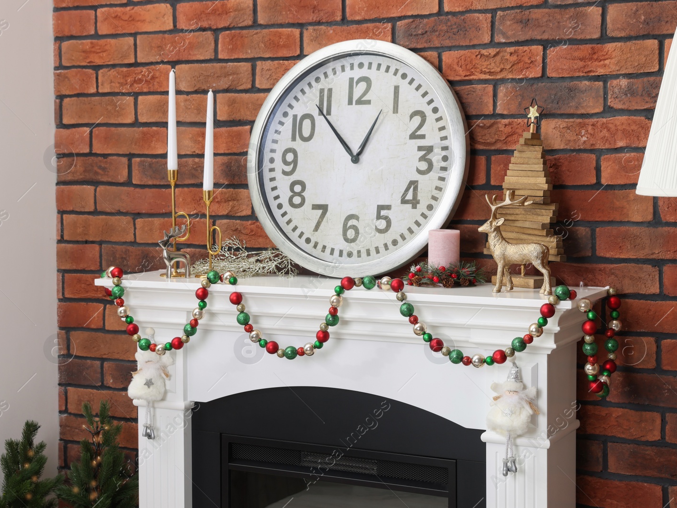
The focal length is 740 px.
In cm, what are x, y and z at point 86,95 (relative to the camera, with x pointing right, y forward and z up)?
(-75, 221, 47)

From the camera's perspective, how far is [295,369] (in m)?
1.76

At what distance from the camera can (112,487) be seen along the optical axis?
6.58 feet

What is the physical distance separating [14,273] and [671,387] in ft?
5.82

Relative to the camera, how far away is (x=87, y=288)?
7.38 feet

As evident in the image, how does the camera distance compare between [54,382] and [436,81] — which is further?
[54,382]

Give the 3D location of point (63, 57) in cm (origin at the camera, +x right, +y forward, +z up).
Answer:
(-83, 223, 59)

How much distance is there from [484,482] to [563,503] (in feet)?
0.64

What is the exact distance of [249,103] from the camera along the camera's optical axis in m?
1.99

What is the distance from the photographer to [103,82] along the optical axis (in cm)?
217

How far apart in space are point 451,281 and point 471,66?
1.74 feet

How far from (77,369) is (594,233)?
61.6 inches

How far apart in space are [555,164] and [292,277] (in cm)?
70

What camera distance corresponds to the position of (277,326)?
1734mm

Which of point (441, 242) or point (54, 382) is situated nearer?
point (441, 242)

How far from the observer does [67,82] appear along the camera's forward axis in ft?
7.32

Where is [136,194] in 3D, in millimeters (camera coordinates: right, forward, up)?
(-584, 2144, 172)

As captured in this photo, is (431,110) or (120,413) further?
(120,413)

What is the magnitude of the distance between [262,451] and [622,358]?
89 centimetres

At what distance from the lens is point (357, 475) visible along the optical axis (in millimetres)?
1747

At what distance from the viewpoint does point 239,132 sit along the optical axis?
2010 mm
